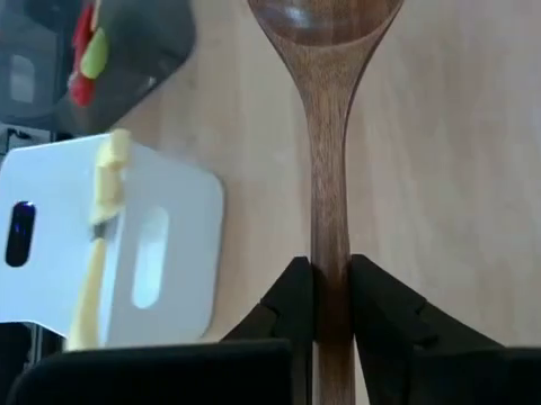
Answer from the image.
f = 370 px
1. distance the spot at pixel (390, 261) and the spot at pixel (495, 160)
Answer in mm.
70
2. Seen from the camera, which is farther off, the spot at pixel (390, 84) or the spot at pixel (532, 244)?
spot at pixel (390, 84)
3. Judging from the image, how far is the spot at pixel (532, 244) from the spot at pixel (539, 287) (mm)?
18
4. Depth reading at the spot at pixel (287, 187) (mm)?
234
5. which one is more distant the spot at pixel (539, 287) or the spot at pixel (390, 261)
spot at pixel (390, 261)
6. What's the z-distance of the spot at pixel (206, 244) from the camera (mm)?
254
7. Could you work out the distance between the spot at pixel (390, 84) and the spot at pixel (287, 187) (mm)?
86
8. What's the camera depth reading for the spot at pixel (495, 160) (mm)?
161
